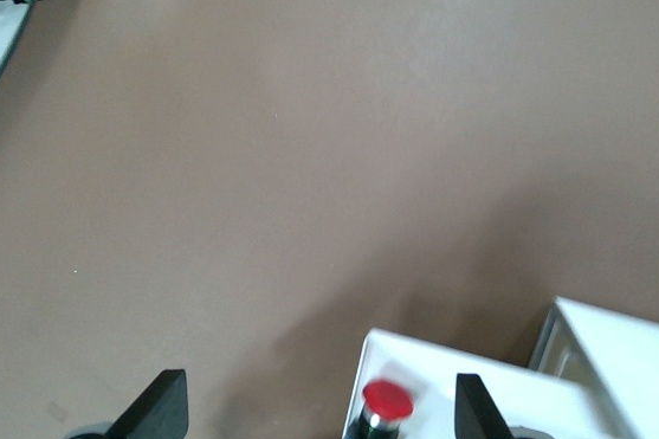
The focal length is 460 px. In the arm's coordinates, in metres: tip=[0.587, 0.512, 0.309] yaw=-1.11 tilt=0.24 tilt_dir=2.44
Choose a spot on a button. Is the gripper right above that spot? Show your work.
Button: at (382, 415)
Going straight down, the gripper lands at: (409, 213)
Offset right in the picture ≈ 0.003 m
Offset up in the picture ≈ -0.103 m
Picture right, in the arm's axes = (cos(yaw), sin(yaw)) = (cos(-1.11), sin(-1.11)) = (0.445, -0.896)
Picture up, in the arm's axes = (-sin(yaw), cos(yaw)) = (0.896, 0.445)
Move = offset right × picture right + offset up × picture up = 0.003 × (0.445, -0.896) + (-0.103) × (0.896, 0.445) = (-0.091, -0.049) m
Goal = tip + move = (0.587, 0.512) + (-0.091, -0.049) = (0.496, 0.463) m
Distance to move = √((-0.091)² + (-0.049)²) = 0.103 m
Lined up (within 0.02 m)? 0.103 ≥ 0.02, so no
